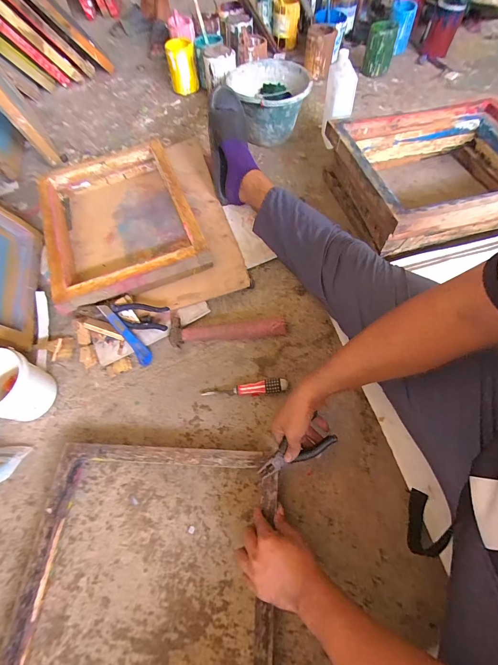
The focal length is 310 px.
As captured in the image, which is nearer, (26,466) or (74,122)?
(26,466)

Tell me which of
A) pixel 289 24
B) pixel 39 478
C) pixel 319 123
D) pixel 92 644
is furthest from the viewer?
pixel 289 24

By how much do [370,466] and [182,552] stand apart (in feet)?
1.20

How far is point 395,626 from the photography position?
465mm

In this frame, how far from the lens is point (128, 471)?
1.923ft

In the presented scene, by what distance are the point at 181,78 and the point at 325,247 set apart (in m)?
0.89

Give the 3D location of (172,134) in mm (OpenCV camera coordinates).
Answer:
(-254, -653, 1016)

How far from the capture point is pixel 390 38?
1.01m

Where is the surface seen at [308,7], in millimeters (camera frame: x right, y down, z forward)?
(222, -1223, 1157)

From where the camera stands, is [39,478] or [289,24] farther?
[289,24]

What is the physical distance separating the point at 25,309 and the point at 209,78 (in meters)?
0.93

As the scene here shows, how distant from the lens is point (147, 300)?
0.73 m

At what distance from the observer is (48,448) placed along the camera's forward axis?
1.997 feet

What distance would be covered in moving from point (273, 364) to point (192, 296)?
25.5 centimetres

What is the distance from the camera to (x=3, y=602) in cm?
49.8

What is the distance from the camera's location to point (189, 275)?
2.479 feet

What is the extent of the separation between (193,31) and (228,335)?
116.6cm

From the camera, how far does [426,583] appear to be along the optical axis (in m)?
0.49

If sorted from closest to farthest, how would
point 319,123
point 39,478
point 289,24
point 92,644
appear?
point 92,644 → point 39,478 → point 319,123 → point 289,24

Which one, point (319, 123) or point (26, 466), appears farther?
point (319, 123)

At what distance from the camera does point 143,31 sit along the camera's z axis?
1213 mm

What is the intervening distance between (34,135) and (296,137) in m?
0.76

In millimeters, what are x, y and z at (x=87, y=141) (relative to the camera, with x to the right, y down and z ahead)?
(-503, -594, 958)
